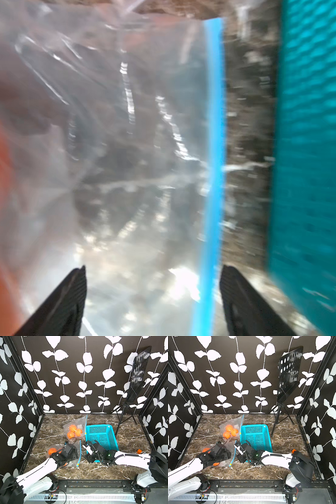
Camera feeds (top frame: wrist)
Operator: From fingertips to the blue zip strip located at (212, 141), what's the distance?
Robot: 4.8 inches.
